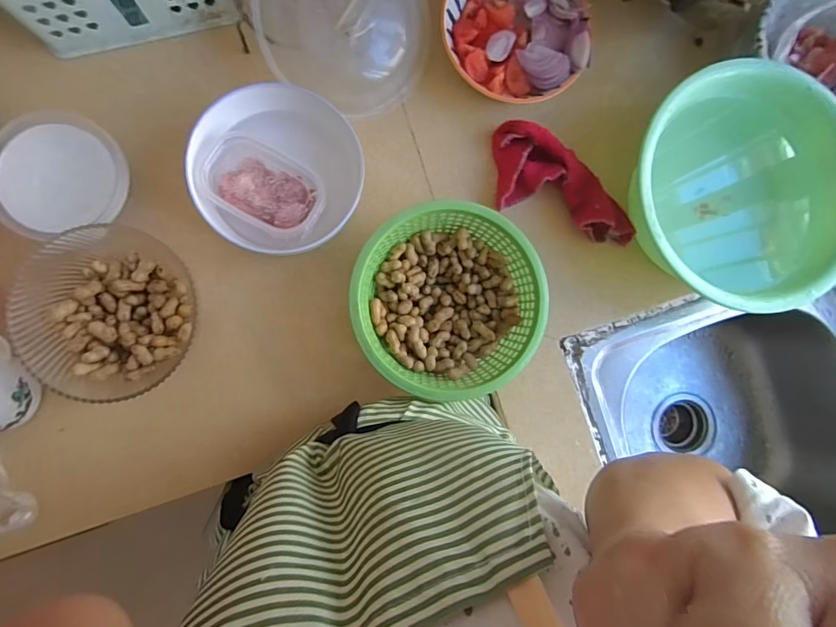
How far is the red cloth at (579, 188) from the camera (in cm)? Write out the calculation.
Opposite edges: (496, 180), (633, 226)
Physical size ≈ 17.1 cm
Size in pixels = √((633 − 496)² + (226 − 180)²) = 145 px
Focal length ≈ 440 px
Distance = focal length × physical size / size in pixels = 440 × 17.1 / 145 = 51.9 cm
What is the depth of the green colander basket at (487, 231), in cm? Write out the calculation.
Opposite edges: (446, 199), (446, 401)
Physical size ≈ 22.3 cm
Size in pixels = 401 − 199 = 202 px
Distance = focal length × physical size / size in pixels = 440 × 22.3 / 202 = 48.6 cm
